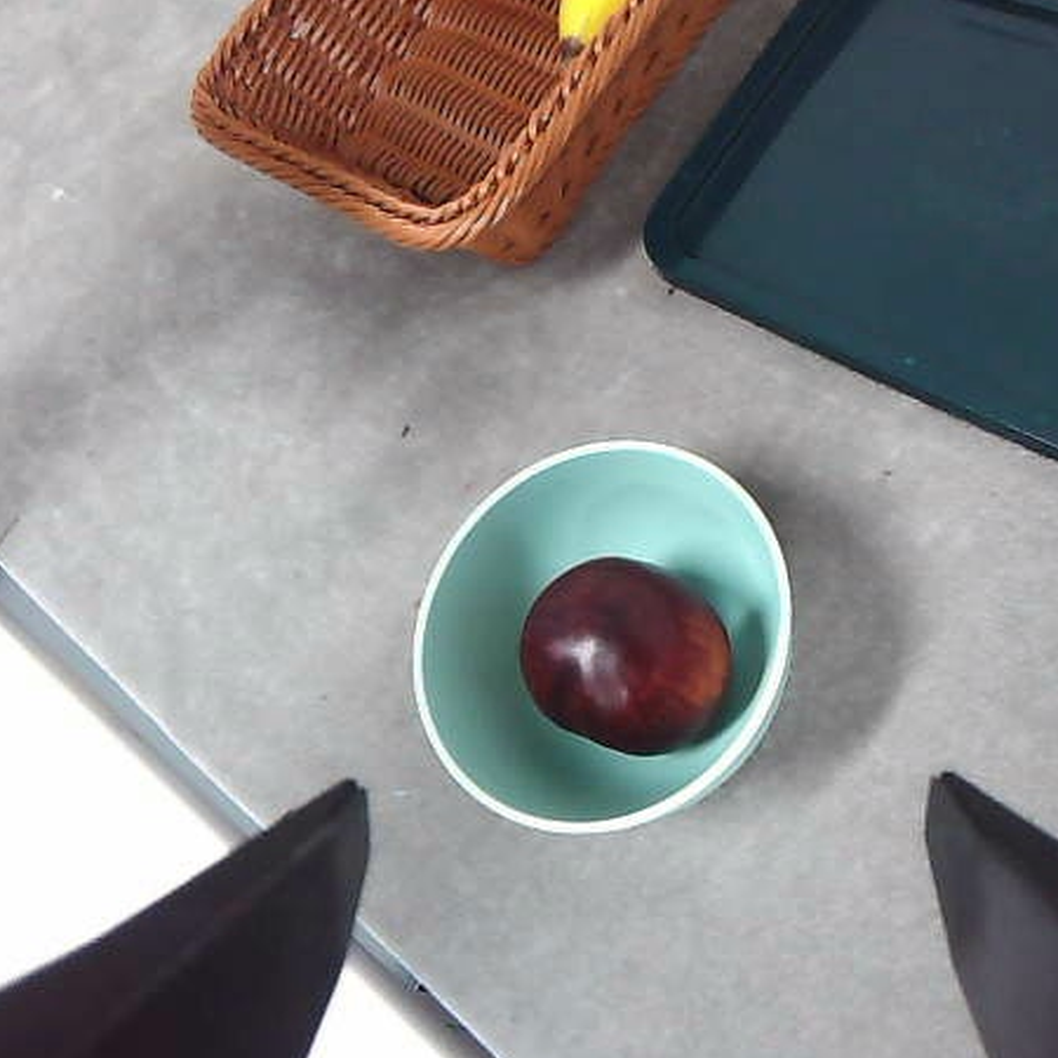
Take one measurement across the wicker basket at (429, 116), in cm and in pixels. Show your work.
Actual size ≈ 18.4 cm
Opposite edges: (196, 129), (628, 129)
Size in pixels = 628 - 196 = 432 px
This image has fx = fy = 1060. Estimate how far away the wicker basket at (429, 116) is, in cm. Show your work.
Distance = focal length · actual size / size in pixels = 1060 · 18.4 / 432 = 45.1 cm
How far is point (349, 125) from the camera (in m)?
0.496
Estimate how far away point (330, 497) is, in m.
0.437
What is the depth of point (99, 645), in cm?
45.1
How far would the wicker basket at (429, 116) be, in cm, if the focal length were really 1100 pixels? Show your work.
Distance = focal length · actual size / size in pixels = 1100 · 18.4 / 432 = 46.9 cm
